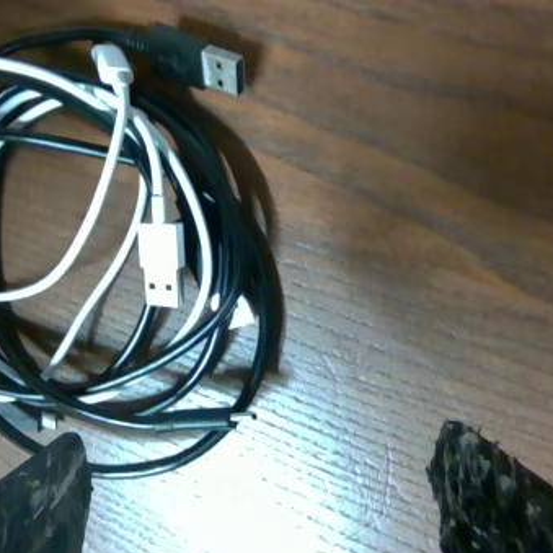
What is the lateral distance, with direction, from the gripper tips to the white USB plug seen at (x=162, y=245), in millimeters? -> Close to 27 mm left.
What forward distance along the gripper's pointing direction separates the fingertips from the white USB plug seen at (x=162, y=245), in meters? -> Something like 0.080 m.
